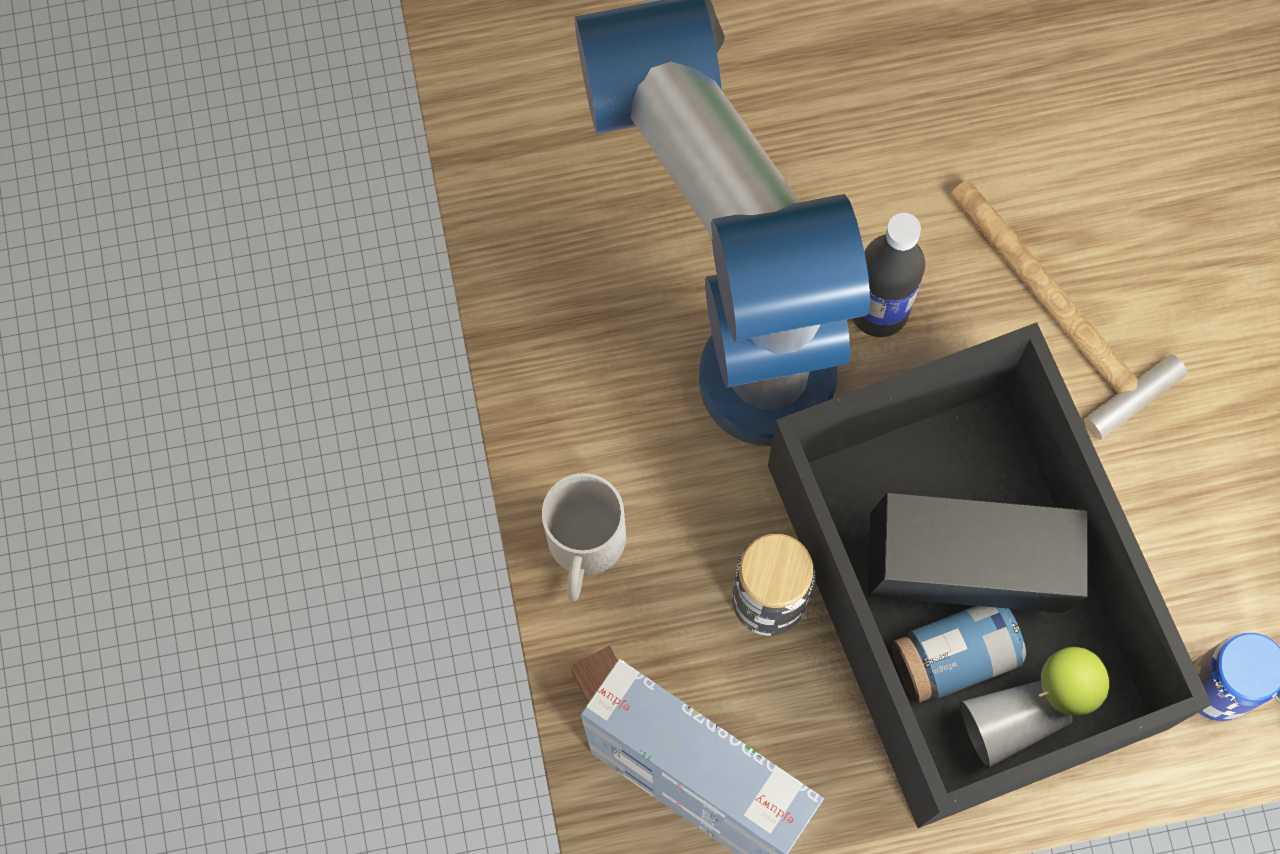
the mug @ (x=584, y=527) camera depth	7 feet.
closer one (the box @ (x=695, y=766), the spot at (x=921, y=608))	The box @ (x=695, y=766).
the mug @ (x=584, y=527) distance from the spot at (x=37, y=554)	4 feet.
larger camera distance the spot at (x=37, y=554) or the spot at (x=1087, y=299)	The spot at (x=37, y=554).
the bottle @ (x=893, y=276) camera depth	7 feet.
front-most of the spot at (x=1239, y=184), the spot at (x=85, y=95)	The spot at (x=1239, y=184).
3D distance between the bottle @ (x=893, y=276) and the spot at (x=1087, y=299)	1 foot.
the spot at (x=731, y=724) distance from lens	7 feet.
